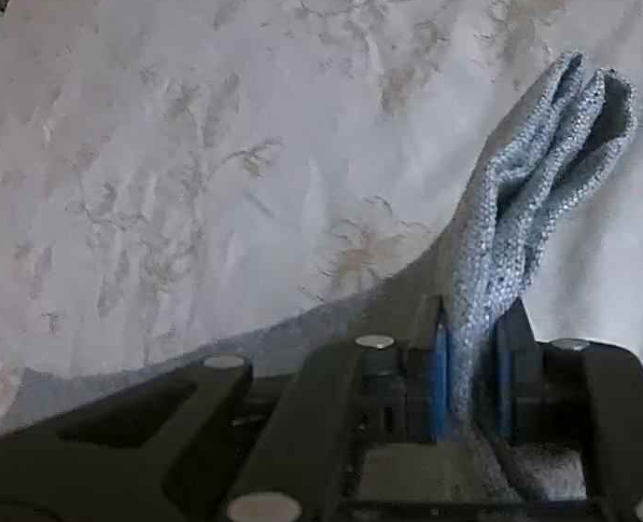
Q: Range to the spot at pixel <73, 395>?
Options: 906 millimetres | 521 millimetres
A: 521 millimetres
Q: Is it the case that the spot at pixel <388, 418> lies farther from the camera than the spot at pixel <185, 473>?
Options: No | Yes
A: Yes
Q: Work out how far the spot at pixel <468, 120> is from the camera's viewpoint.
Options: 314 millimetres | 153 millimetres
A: 314 millimetres
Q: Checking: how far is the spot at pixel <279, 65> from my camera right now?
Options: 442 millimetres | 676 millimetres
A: 442 millimetres
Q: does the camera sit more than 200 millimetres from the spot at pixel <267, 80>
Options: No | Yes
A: Yes
